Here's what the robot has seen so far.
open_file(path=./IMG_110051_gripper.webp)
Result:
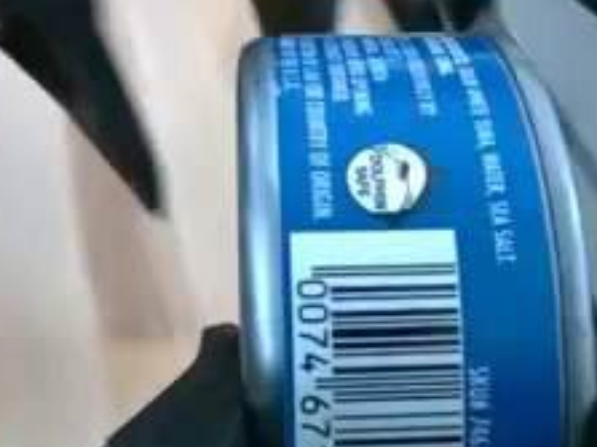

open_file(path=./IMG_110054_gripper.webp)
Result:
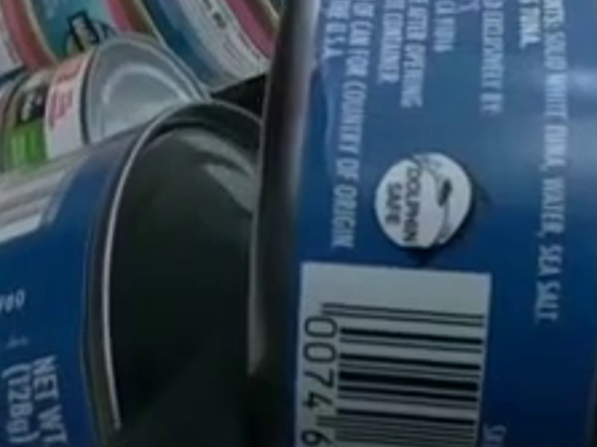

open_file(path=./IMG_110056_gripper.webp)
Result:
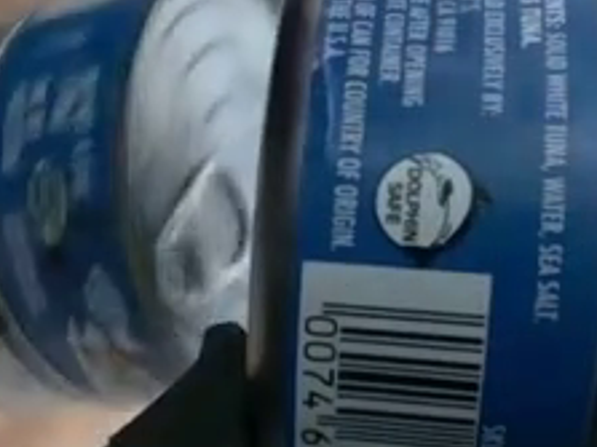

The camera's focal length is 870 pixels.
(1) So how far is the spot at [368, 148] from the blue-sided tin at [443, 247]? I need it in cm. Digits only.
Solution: 1.1
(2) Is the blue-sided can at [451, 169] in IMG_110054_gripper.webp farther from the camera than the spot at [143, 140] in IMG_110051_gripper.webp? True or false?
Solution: false
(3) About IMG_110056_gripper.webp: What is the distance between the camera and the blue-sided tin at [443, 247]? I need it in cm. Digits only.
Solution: 7.6
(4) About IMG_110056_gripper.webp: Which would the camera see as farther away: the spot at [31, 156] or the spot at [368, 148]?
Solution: spot at [31, 156]
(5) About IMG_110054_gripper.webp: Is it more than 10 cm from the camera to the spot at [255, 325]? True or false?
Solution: false
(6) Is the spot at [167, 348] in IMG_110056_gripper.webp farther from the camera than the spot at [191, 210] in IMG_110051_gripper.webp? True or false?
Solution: false
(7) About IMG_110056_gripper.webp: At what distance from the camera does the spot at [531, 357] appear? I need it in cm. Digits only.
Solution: 7.6
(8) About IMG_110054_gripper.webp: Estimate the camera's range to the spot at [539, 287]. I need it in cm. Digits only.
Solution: 7.6
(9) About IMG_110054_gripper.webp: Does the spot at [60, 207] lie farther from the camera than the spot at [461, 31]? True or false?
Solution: true
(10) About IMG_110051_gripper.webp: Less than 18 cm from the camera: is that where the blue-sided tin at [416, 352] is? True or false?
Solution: true
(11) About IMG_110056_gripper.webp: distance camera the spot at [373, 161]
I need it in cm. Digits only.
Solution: 7.7
